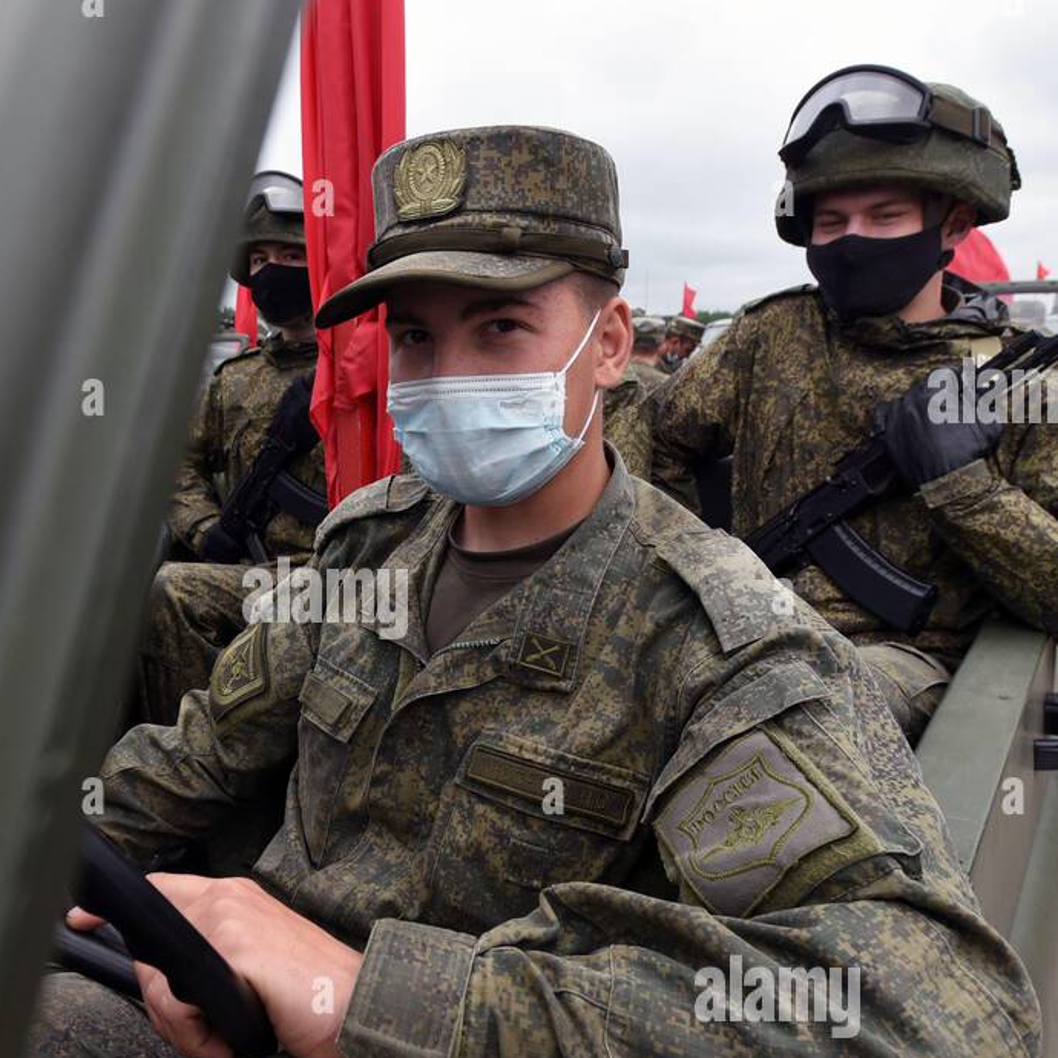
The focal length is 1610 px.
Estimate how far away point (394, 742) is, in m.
1.246
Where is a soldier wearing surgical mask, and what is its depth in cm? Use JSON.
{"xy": [519, 837], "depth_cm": 115.6}
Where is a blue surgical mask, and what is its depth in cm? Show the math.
Pixel: (489, 430)
Edge pixels: (402, 445), (592, 414)
Size in pixels = √((592 − 402)² + (445 − 414)²) = 193 px
True size ≈ 14.9 cm
Depth = focal length × true size / size in pixels = 1610 × 14.9 / 193 = 124.3 cm
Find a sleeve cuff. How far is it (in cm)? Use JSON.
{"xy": [407, 1006], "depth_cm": 97.7}
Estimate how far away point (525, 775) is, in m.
1.154
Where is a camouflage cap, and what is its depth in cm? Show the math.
Pixel: (489, 213)
Edge pixels: (322, 304), (612, 189)
Size in pixels = √((612 − 322)² + (304 − 189)²) = 312 px
True size ≈ 24.6 cm
Depth = focal length × true size / size in pixels = 1610 × 24.6 / 312 = 126.9 cm
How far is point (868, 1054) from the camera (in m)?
0.923
